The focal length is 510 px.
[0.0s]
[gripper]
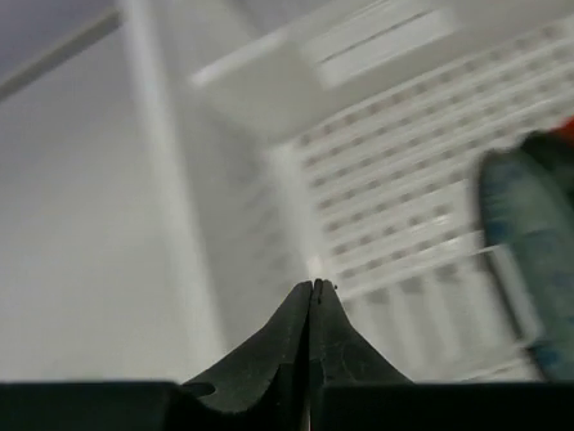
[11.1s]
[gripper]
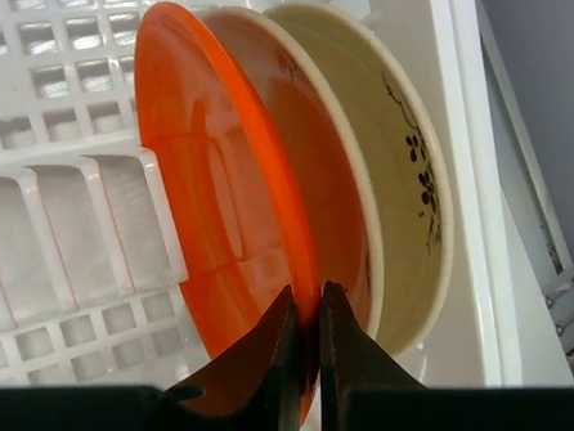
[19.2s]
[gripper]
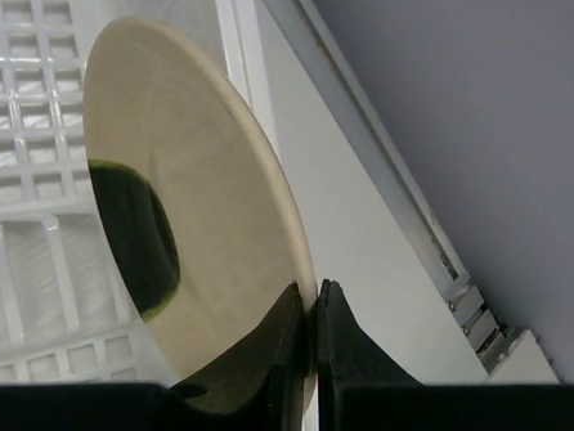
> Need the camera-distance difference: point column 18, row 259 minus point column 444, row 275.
-16.3 centimetres.
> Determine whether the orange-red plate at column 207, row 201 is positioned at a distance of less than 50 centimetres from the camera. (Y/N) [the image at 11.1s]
Y.
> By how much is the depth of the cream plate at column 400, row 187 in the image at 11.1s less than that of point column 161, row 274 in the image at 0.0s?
29.6 centimetres.
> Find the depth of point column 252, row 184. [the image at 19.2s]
16.1 centimetres.
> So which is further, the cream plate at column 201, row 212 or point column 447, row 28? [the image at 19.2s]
Point column 447, row 28.
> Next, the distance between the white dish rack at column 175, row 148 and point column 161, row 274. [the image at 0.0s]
18.6 centimetres.
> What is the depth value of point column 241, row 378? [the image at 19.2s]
8.0 centimetres.
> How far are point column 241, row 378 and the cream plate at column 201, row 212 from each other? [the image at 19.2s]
12.0 centimetres.
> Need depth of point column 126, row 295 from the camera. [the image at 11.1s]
27.5 centimetres.
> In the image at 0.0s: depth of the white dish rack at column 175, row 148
29.3 centimetres.
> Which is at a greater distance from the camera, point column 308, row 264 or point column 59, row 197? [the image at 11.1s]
Point column 59, row 197.
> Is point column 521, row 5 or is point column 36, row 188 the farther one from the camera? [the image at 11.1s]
Point column 521, row 5.
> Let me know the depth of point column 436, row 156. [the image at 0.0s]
37.1 centimetres.
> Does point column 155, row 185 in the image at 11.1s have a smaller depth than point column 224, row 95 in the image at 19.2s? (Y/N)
N.
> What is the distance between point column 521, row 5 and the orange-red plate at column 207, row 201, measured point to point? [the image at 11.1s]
25.4 centimetres.
